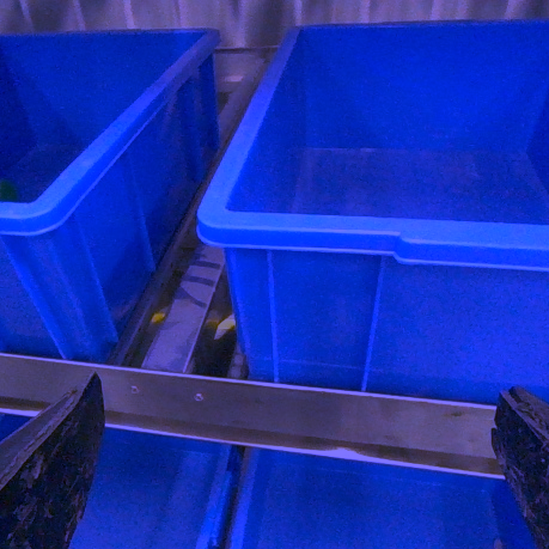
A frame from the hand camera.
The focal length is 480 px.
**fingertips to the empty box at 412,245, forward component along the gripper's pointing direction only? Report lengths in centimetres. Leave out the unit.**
15.2

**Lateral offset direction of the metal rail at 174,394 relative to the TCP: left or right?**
left

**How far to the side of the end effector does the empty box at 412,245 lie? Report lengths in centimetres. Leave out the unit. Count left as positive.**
-7.3

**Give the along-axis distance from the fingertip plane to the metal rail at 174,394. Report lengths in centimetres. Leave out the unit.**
20.9

